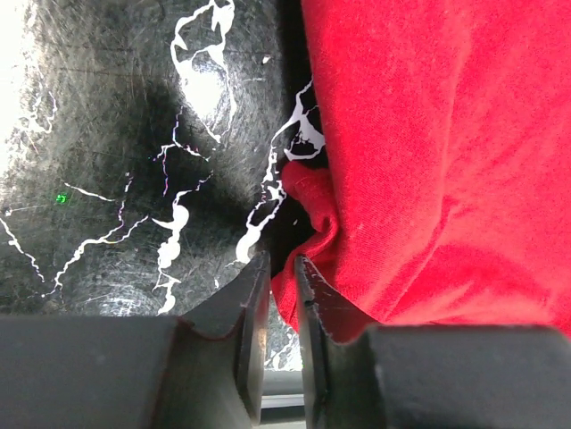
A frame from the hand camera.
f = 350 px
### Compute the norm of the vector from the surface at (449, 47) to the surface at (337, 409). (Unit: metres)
0.132

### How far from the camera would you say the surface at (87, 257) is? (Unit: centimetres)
13.0

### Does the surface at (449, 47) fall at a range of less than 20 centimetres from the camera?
Yes.

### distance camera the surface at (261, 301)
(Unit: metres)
0.100

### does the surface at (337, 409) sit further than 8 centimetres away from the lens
No.

